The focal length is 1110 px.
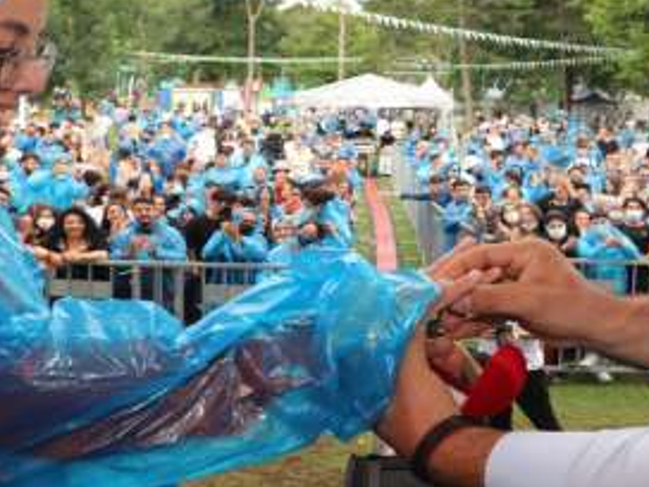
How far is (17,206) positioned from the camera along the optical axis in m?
14.7

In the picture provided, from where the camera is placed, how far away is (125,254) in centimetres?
1096

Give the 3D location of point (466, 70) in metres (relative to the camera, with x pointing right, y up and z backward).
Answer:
(6.76, 8.24, -52.31)

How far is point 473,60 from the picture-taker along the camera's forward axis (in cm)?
5886

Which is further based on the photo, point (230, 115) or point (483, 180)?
point (230, 115)

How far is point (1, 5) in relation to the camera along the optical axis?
1.69m

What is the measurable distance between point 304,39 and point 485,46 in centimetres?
2241

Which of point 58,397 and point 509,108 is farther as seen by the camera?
point 509,108

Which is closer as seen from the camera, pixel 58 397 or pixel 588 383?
pixel 58 397

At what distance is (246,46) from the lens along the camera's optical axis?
75.3m

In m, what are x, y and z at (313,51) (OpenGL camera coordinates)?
(-0.73, 13.38, -77.13)

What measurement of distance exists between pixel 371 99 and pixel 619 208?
54.0 ft

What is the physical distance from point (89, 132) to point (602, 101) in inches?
1373

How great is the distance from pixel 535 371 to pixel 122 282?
3.87m

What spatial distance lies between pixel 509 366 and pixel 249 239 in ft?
33.0

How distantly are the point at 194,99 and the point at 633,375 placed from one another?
50.6 metres

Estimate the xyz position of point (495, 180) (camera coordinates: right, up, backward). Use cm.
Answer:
(329, 122, -2127)

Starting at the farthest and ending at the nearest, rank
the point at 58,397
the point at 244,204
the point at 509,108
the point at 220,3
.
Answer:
the point at 220,3, the point at 509,108, the point at 244,204, the point at 58,397

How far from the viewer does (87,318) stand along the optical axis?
157 cm

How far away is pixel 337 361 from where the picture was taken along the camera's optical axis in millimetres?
1610

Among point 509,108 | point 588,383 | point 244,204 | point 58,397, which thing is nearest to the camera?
point 58,397

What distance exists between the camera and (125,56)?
27444mm

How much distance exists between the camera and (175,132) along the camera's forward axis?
30.6m
